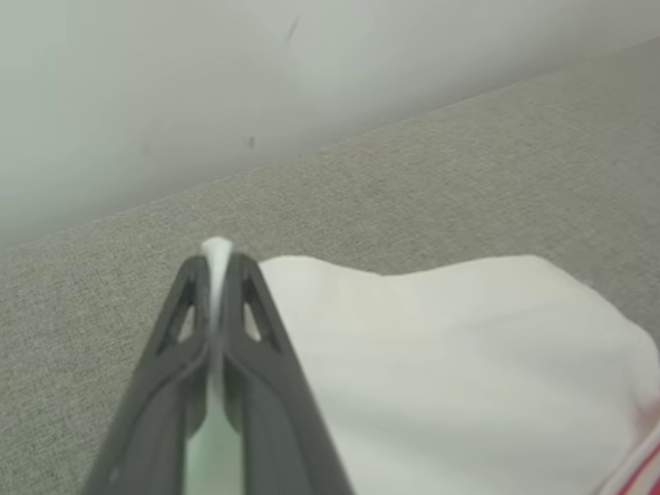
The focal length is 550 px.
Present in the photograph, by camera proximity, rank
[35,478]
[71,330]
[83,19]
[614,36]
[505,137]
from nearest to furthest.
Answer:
1. [35,478]
2. [71,330]
3. [83,19]
4. [505,137]
5. [614,36]

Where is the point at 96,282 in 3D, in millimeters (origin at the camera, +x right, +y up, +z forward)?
(-105, -16, 229)

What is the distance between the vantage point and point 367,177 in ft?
1.06

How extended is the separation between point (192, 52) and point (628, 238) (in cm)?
28.1

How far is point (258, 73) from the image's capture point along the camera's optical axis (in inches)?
16.03

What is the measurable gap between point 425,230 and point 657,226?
12.7 centimetres

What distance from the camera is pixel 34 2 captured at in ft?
0.91

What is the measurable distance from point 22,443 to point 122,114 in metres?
0.25

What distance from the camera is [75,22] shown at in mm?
299

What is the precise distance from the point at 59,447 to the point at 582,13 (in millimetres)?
622

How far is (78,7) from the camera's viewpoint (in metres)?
0.29

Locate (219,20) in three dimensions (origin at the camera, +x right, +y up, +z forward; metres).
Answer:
(-0.075, 0.155, 0.360)

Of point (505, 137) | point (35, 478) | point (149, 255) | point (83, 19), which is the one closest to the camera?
point (35, 478)

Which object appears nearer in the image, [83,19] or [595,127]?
[83,19]

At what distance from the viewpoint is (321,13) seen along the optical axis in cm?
40.8

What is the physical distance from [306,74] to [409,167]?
0.15 metres

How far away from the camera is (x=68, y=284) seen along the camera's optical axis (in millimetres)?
226

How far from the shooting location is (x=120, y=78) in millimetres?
340

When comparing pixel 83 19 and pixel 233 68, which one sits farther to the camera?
pixel 233 68

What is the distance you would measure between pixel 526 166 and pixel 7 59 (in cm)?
31.7

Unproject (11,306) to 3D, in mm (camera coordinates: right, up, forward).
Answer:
(-136, -25, 210)

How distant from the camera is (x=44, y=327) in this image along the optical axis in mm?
204
